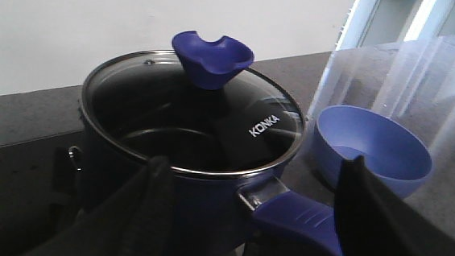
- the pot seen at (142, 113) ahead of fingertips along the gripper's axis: 0.155 m
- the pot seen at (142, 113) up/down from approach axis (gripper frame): 0.052 m down
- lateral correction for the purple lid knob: left
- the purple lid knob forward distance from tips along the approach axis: 0.170 m
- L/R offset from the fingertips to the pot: 0.079 m to the left
